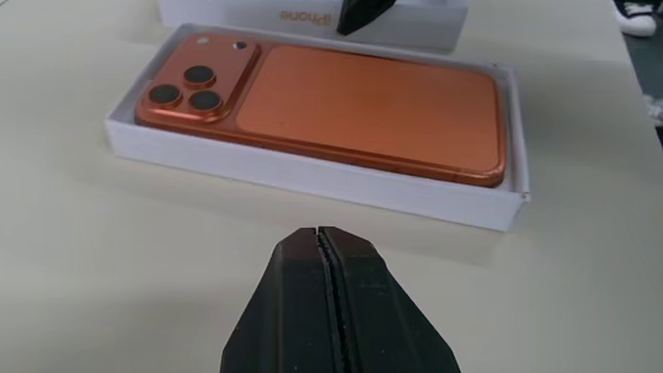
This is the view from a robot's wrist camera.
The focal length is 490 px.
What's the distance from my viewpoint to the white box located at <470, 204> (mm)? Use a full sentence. The white box located at <470, 204> has a depth from the camera of 188 mm.
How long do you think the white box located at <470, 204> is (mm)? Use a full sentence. Lengthwise, the white box located at <470, 204> comes in at around 176 mm.
